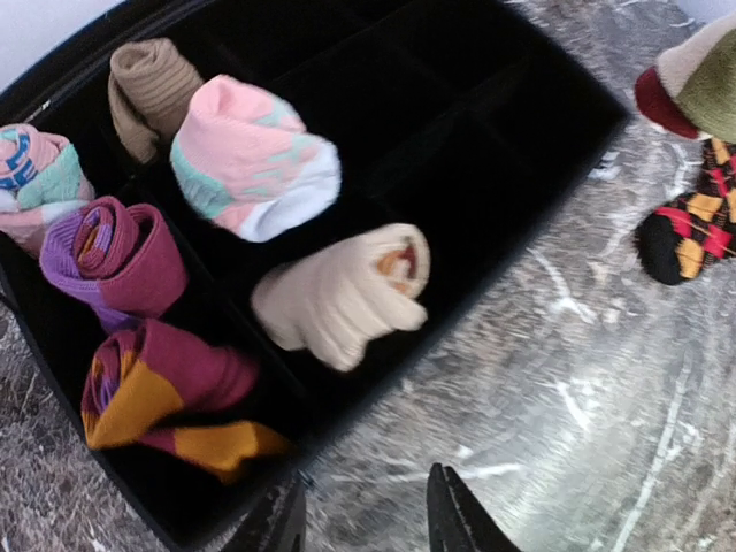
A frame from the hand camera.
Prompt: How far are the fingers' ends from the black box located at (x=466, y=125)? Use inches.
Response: I estimate 7.8 inches.

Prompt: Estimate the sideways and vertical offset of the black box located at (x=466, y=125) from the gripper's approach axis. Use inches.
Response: It's 2.3 inches to the right and 3.2 inches up in the gripper's frame.

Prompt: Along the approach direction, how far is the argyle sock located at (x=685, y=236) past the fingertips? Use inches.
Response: 7.2 inches along the approach axis.

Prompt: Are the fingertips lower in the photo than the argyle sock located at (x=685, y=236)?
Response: Yes.

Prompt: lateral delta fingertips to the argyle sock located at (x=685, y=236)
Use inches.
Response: Maybe 10.6 inches to the right.

